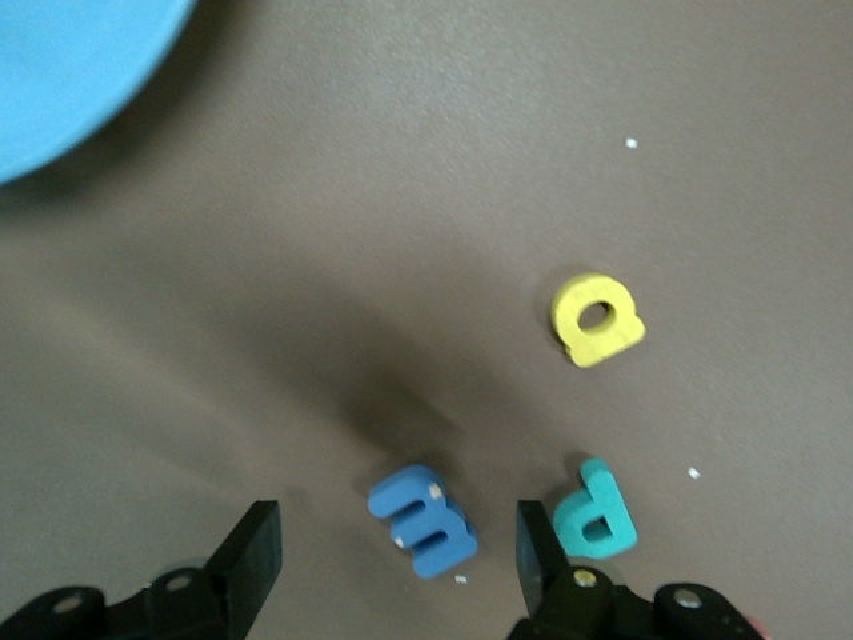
(1) quick check: the blue plate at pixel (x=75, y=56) left or right of the tool tip
Solution: Left, no doubt.
(2) Distance of the blue plate from the lens?
Solution: The camera is 130 mm from the blue plate.
